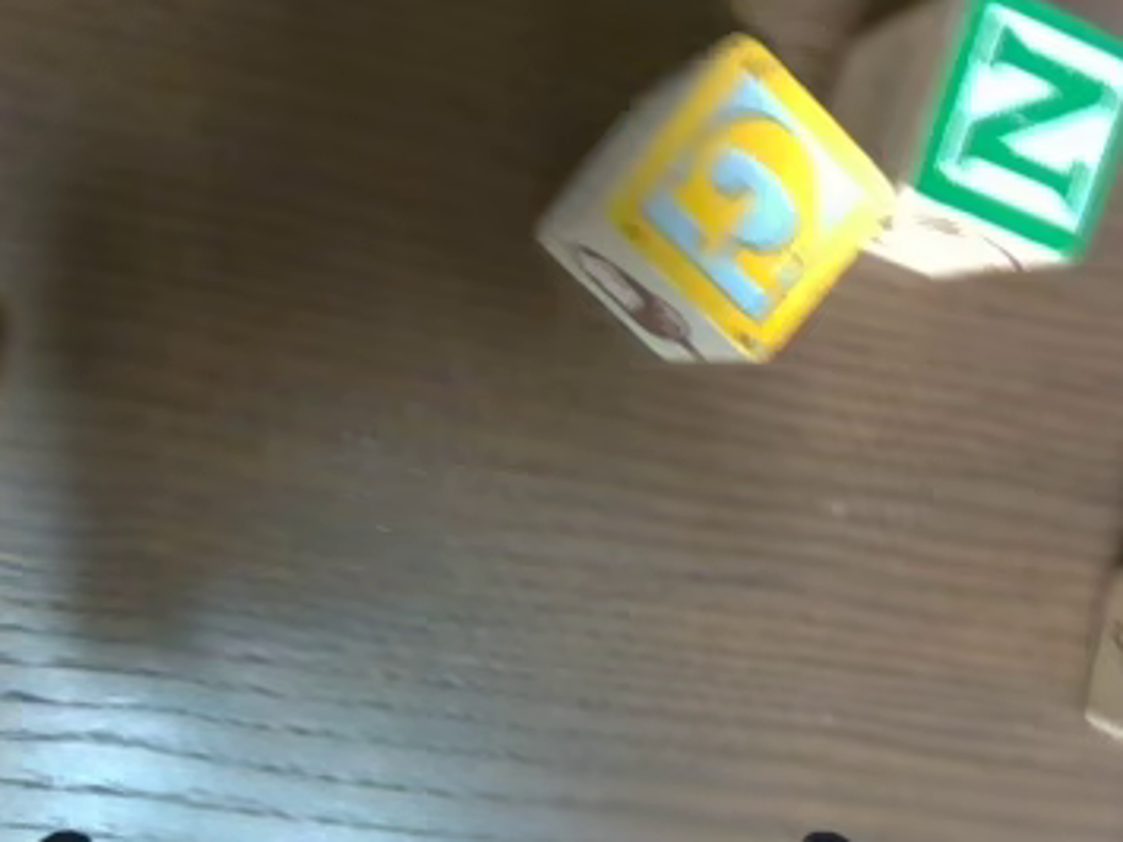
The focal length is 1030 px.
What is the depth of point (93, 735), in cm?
15.8
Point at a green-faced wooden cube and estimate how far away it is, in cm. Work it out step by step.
Location: (991, 90)
Endpoints: (838, 84), (1113, 180)
Apparent span = √((1113 − 838)² + (180 − 84)²) = 291 px
Physical span ≈ 4.1 cm
Distance = focal length × physical span / apparent span = 1030 × 4.1 / 291 = 14.5 cm
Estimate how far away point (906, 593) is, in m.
0.179
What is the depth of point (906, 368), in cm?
17.2
